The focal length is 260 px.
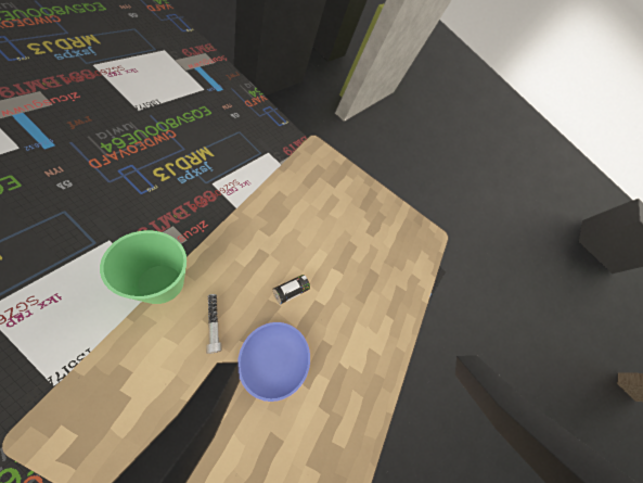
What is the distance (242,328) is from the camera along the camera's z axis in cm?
35.4

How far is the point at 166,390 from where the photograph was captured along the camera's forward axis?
30.1cm

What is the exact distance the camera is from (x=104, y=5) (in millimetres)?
511

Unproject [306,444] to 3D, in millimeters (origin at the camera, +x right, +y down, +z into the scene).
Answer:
(-19, 257, 323)

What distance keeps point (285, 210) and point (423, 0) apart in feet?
5.637

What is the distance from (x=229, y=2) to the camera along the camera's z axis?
2.035m

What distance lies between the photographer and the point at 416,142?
2.124m

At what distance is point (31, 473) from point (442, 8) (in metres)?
2.541

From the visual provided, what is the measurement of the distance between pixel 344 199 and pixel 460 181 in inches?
77.96

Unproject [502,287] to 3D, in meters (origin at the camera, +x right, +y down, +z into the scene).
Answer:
(1.265, 0.321, 1.763)

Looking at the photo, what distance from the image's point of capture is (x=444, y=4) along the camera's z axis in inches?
66.72

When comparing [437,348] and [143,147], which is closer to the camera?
[143,147]

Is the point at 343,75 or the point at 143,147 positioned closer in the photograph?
the point at 143,147

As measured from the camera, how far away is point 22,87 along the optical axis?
39.4 centimetres

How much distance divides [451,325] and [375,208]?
1.286 metres

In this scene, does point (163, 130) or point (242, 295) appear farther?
point (163, 130)

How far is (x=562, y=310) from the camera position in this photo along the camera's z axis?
1.874 meters
